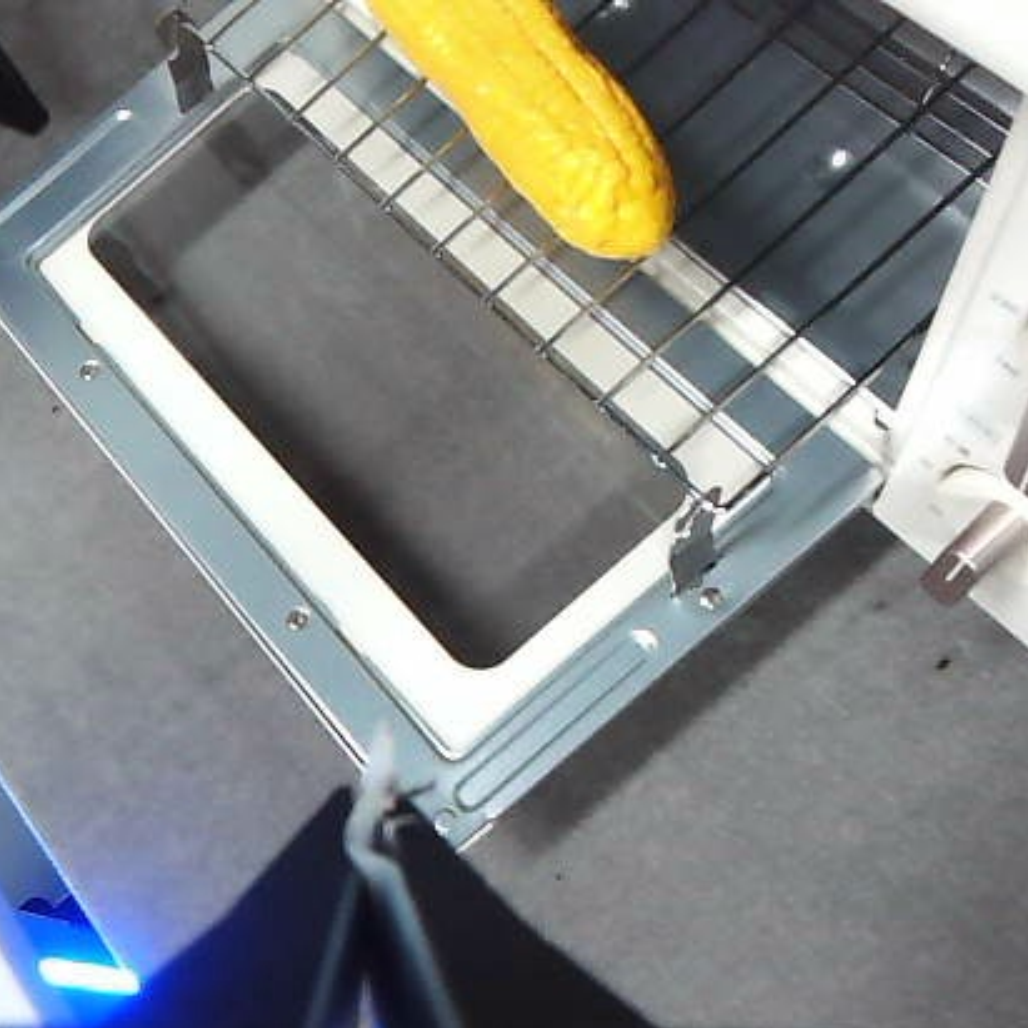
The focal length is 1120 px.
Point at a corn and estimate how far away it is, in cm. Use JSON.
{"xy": [534, 103], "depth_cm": 29.5}
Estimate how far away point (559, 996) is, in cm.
8.4
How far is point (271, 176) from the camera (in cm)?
44.4
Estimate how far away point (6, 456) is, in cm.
43.9
